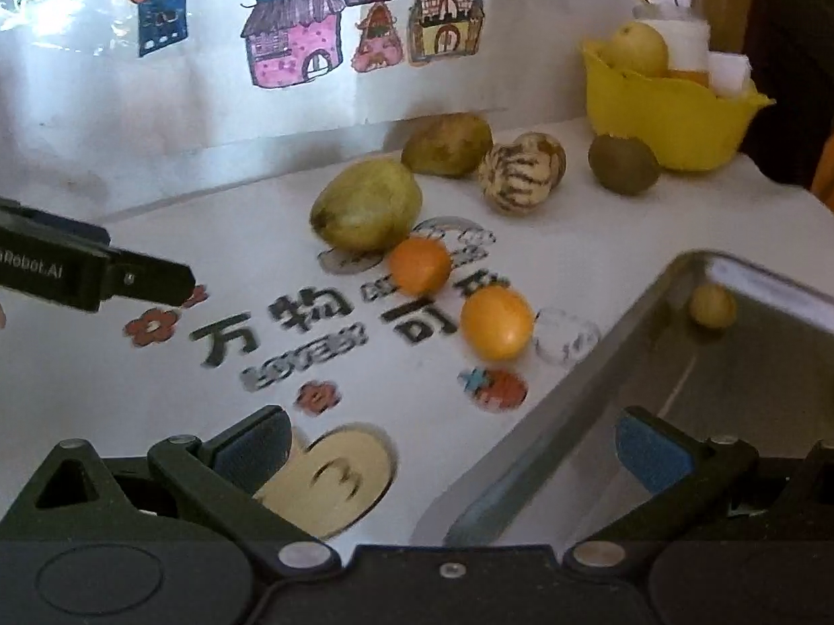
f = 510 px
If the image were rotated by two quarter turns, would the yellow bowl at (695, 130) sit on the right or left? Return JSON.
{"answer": "left"}
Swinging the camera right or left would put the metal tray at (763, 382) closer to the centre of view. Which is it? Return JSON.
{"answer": "right"}
